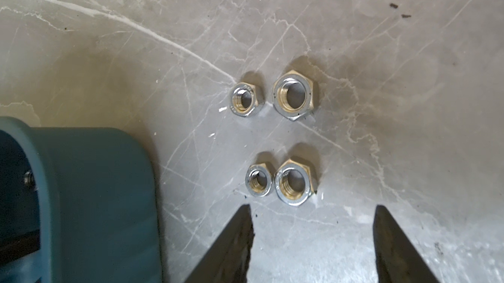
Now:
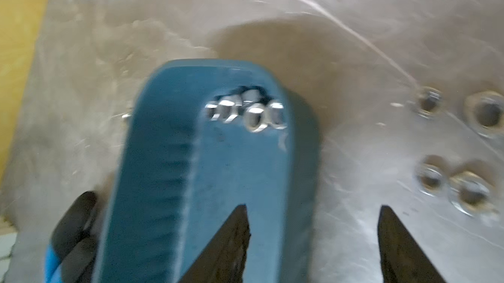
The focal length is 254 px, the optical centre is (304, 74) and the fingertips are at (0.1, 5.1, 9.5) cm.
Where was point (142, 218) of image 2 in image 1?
out of view
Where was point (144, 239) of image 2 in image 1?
out of view
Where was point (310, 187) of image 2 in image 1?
[142, 235]
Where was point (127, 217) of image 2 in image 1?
out of view
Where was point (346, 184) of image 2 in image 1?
[191, 213]
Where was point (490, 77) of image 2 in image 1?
[295, 54]
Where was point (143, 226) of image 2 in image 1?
out of view
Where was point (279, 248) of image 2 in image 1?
out of view
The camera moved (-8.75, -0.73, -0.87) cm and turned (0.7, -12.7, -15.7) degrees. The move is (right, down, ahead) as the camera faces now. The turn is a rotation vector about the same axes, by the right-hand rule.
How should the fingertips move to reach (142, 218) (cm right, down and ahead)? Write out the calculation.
Same point in image 1: out of view, so can't triangulate
Depth: about 22.7 cm
Right of the camera: about -14.6 cm
Down from the camera: about 12.1 cm
Offset = (right, down, depth) - fingertips = (-14.6, 12.1, 22.7) - (0.1, 5.1, 9.5) = (-14.7, 7.0, 13.2) cm
Is that point where the fingertips would close? no
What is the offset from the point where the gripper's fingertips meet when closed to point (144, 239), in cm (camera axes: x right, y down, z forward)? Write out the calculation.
Same point in image 1: out of view, so can't triangulate
Depth: about 22.8 cm
Right of the camera: about -14.5 cm
Down from the camera: about 13.9 cm
Offset = (right, down, depth) - fingertips = (-14.5, 13.9, 22.8) - (0.1, 5.1, 9.5) = (-14.6, 8.8, 13.3) cm
Is that point where the fingertips would close? no
